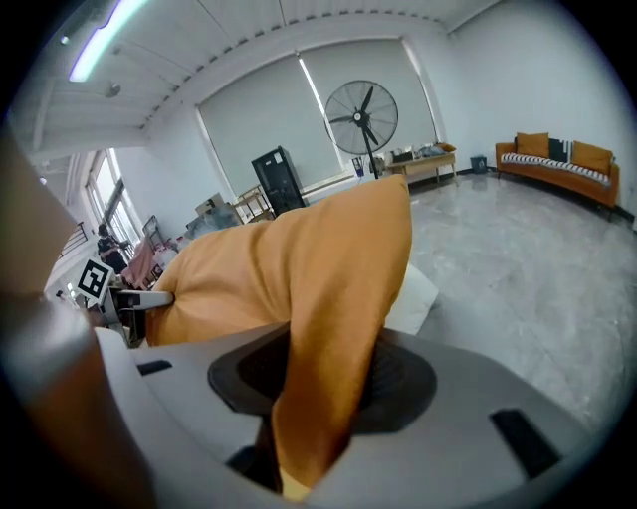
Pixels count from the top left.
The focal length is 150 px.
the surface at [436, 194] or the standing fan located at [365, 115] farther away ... The surface at [436, 194]
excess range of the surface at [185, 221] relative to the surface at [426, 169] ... 70cm
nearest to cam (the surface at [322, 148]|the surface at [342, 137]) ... The surface at [342, 137]
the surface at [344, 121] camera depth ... 130cm
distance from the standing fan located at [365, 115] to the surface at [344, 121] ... 24cm
